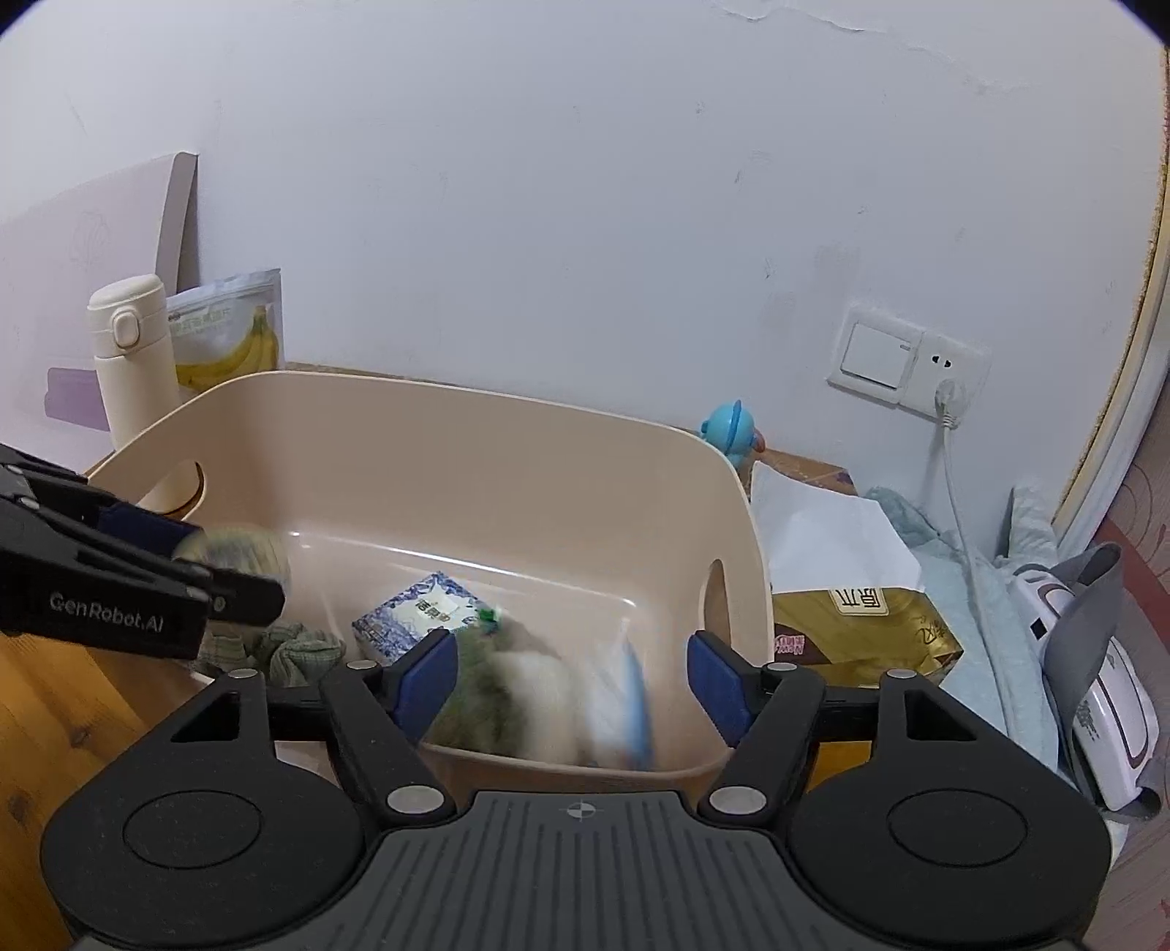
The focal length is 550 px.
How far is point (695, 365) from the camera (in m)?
0.531
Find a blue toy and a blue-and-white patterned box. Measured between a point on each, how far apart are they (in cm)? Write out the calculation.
Blue toy: pixel (729, 427), depth ≈ 45.8 cm
Blue-and-white patterned box: pixel (395, 625), depth ≈ 26.7 cm
Gap in the image plane ≈ 26.0 cm
Depth gap = 45.8 − 26.7 = 19.1 cm
Straight-line distance = √(gap in the image plane² + depth gap²) = √(26.0² + 19.1²) = 32.3 cm
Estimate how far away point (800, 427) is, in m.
0.544
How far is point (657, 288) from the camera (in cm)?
49.5
